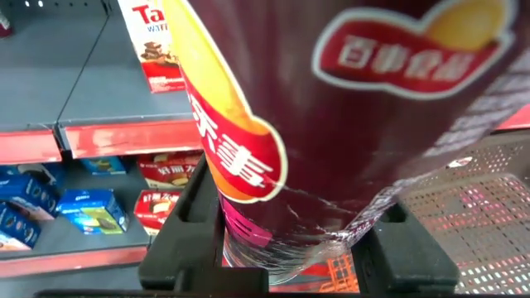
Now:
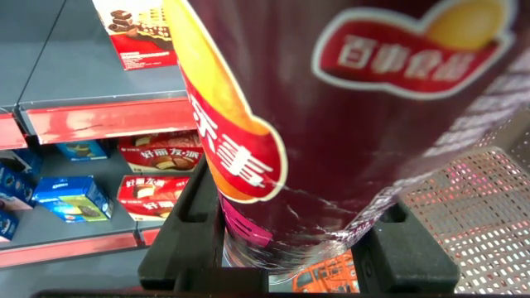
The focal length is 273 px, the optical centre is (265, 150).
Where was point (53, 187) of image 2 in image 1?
[76, 199]
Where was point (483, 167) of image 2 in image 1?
[496, 193]
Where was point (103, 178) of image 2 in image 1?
[121, 193]
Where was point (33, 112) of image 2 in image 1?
[70, 130]
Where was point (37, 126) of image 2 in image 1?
[71, 142]
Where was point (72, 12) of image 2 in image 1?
[107, 41]
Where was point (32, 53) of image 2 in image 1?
[71, 76]
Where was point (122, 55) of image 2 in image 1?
[150, 80]
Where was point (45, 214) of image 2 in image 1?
[65, 225]
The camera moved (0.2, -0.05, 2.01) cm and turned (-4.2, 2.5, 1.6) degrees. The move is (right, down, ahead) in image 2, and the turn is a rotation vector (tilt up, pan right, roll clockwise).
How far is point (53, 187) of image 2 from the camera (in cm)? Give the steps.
Match in image 1: (76, 199)
Lens distortion: small
With the camera's turn undone = (76, 199) rotated by (4.2, -2.5, -1.6) degrees = (61, 185)
Shift in x = 61 − 53 = 8 px, too small to triangulate
Estimated depth ≈ 53.3 cm
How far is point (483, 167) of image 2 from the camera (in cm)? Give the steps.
Match in image 1: (496, 193)
Lens distortion: small
With the camera's turn undone = (496, 193) rotated by (4.2, -2.5, -1.6) degrees = (475, 166)
Shift in x = 475 − 483 = -8 px, too small to triangulate
Estimated depth ≈ 45.3 cm
